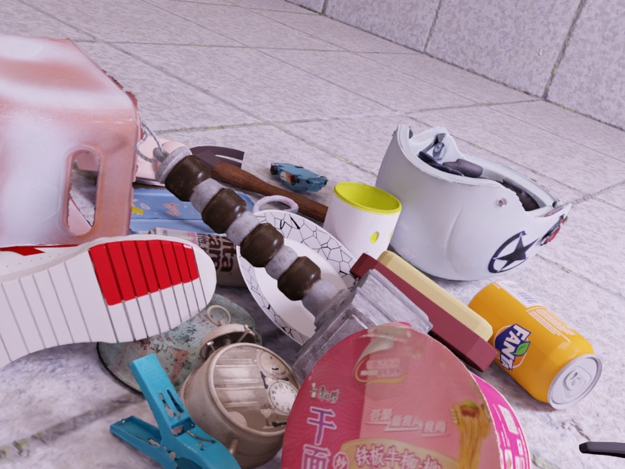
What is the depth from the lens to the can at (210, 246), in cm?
77.3
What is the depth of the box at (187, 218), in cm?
90.7
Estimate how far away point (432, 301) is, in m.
0.733
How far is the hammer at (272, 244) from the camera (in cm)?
63.6
